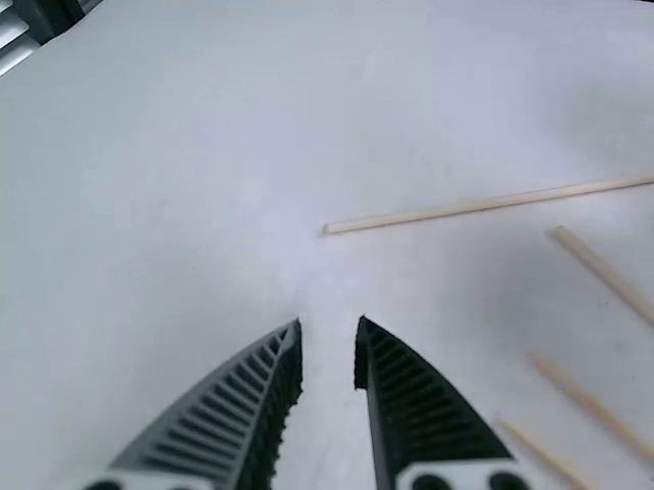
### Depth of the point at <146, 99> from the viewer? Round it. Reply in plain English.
Relative to the camera, the point at <146, 99> sits at a depth of 35 centimetres.

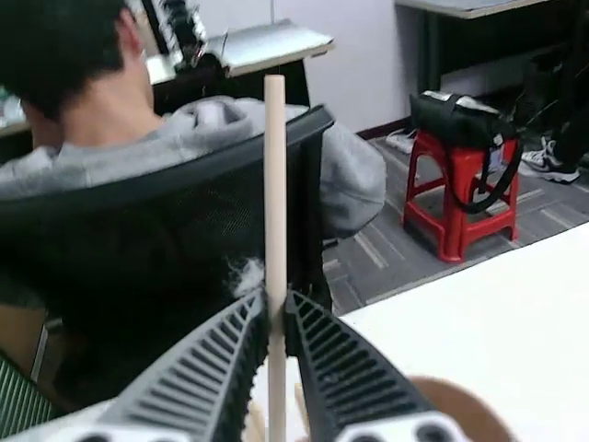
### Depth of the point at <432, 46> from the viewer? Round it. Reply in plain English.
Relative to the camera, the point at <432, 46> sits at a depth of 200 centimetres.

